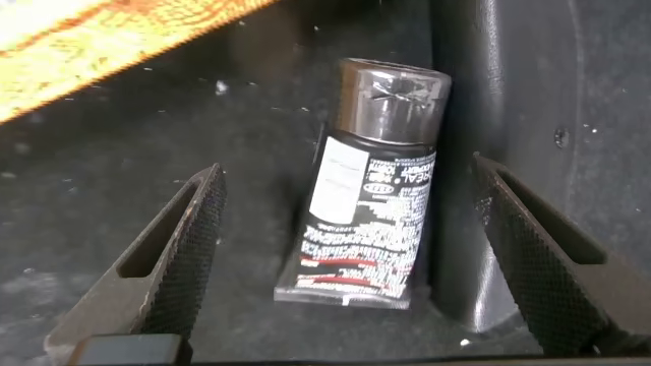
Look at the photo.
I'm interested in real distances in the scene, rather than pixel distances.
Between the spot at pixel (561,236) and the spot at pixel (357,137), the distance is 0.07 m.
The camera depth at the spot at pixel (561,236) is 0.08 m.
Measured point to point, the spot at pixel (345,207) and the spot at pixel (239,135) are 0.07 m apart.
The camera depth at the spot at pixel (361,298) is 0.18 m.
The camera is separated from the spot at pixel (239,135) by 0.16 m.
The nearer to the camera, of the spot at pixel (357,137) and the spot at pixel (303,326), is the spot at pixel (357,137).
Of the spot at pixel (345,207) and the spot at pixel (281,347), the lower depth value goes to the spot at pixel (345,207).
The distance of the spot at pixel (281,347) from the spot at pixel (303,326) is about 0.02 m.
